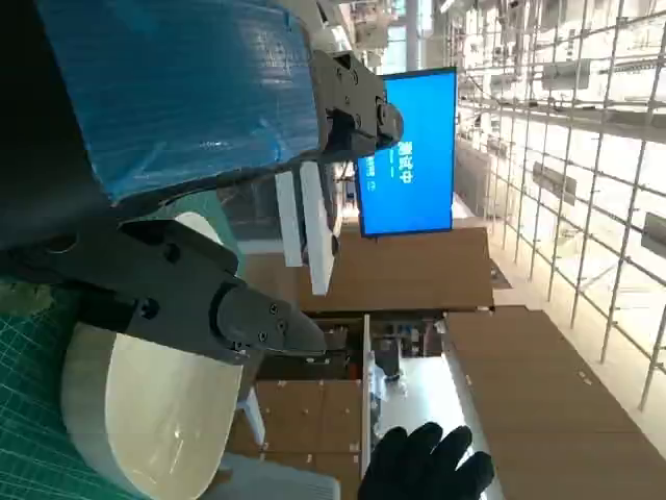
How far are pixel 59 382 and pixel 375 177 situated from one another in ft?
4.410

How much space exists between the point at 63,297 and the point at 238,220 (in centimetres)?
143.5

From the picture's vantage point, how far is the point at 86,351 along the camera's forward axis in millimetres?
261

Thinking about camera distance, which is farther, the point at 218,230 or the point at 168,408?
the point at 218,230

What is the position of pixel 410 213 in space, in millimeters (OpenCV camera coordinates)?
(304, -153, 1576)

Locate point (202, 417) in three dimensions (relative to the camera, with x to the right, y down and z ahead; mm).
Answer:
(-136, 173, 427)

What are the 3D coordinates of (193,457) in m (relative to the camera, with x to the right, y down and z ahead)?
(-0.136, 0.202, 0.398)

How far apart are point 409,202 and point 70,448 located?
4.605 ft

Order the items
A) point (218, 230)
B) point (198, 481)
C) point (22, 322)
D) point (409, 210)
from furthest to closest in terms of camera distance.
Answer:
point (409, 210), point (218, 230), point (198, 481), point (22, 322)

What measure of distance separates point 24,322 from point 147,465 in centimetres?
18.7

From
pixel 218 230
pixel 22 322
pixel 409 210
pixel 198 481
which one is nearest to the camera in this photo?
pixel 22 322

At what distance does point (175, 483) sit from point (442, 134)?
4.417ft

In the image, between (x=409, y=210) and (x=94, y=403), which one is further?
(x=409, y=210)

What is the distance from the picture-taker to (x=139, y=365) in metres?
0.358

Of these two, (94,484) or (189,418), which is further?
(189,418)

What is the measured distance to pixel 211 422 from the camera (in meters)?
0.428

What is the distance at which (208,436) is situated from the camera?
41.9 cm

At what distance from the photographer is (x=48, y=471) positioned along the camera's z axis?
0.256 metres

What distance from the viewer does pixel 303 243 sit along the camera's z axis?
1.584m

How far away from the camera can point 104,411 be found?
25.2cm

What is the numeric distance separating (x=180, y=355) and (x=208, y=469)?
116mm

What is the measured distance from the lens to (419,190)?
5.021ft

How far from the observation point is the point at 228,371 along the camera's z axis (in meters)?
0.456
